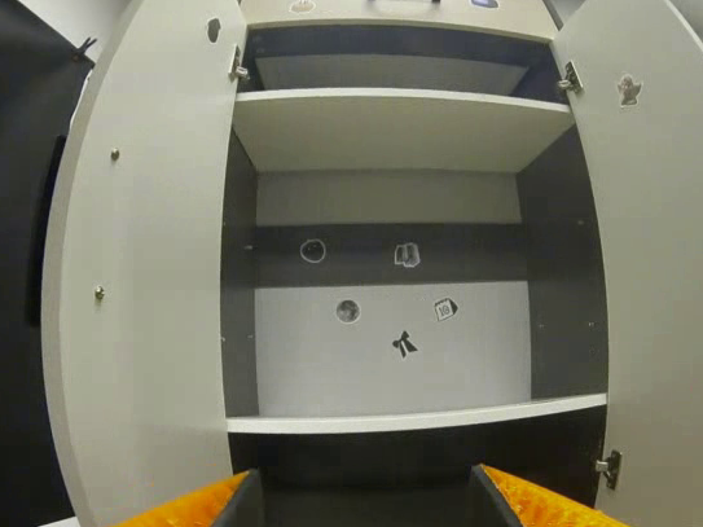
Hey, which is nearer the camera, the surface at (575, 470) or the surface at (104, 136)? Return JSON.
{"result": "surface at (104, 136)"}
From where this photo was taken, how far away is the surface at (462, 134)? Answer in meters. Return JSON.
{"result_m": 0.624}
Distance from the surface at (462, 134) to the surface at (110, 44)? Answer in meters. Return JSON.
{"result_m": 0.539}
